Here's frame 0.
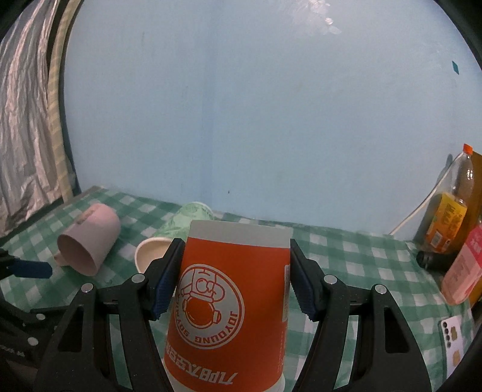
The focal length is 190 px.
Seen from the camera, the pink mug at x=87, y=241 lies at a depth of seventeen centimetres.
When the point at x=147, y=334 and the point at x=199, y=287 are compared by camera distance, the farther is the point at x=199, y=287.
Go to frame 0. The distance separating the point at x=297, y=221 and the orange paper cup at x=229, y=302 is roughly thirty centimetres.
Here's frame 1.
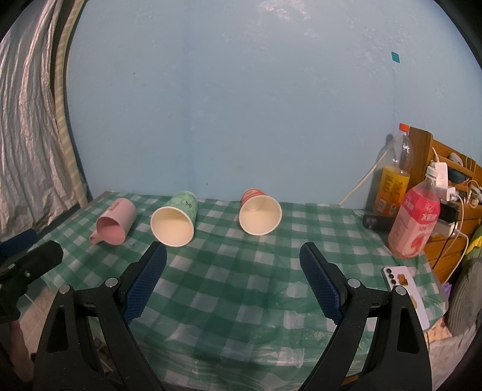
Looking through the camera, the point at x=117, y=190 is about fifty-eight centimetres away.
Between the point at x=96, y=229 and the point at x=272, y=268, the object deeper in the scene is the point at x=96, y=229.
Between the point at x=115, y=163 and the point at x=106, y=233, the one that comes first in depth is the point at x=106, y=233.
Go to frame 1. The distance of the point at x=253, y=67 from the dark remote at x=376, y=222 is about forty-eight centimetres.
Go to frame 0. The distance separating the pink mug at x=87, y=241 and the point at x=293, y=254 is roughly twenty-three centimetres.
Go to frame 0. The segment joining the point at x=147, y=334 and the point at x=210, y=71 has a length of thirty-five centimetres.
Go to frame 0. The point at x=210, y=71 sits twenty-seven centimetres from the camera.
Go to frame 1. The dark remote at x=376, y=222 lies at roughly thirty-six centimetres from the camera.
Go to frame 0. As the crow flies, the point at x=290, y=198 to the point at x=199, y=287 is twenty-eight centimetres.
